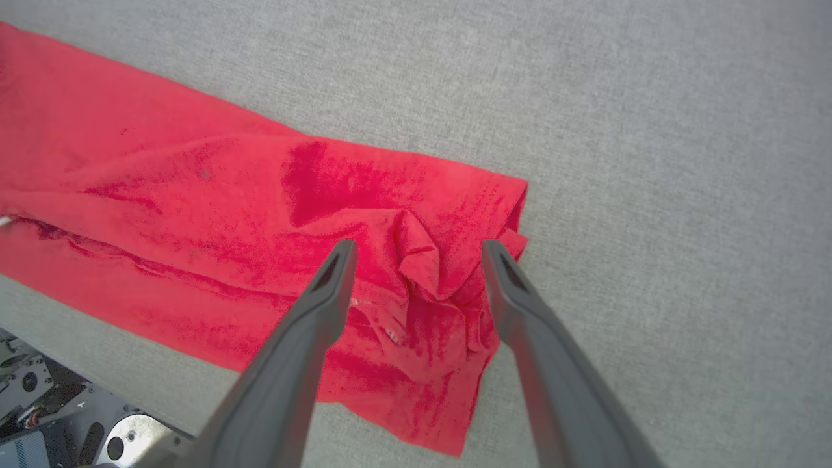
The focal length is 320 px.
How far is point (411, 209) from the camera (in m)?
0.159
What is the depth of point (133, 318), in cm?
16.8
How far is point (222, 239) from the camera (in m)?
0.168
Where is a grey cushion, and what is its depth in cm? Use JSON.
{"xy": [645, 103], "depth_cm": 17.9}
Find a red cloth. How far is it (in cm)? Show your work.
Pixel: (183, 205)
Opposite edges: (197, 357), (268, 120)
Apparent size = sqrt((268 - 197)^2 + (357 - 120)^2) = 247 px
Actual size: about 13.4 cm
Depth = focal length * actual size / apparent size = 320 * 13.4 / 247 = 17.4 cm
